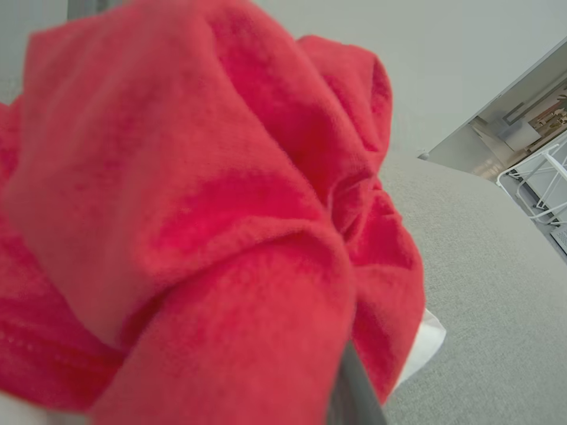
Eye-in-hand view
Which has more distance from the camera: the spot at (326, 26) or the spot at (435, 262)? Answer: the spot at (326, 26)
Could you estimate how far the spot at (521, 189) is from the camera in millimeters? No need to be exact. Answer: 2829 millimetres
Give me the range from the camera to the spot at (459, 56). I need it in millimeters. No need to be exact. Answer: 701 millimetres
Could you work out the distance between the spot at (435, 262) and the spot at (459, 56) in millimeters? No need to be exact. Answer: 650 millimetres
Compare the depth of the spot at (468, 298) and the spot at (528, 139); which is closer to the camera? Answer: the spot at (468, 298)
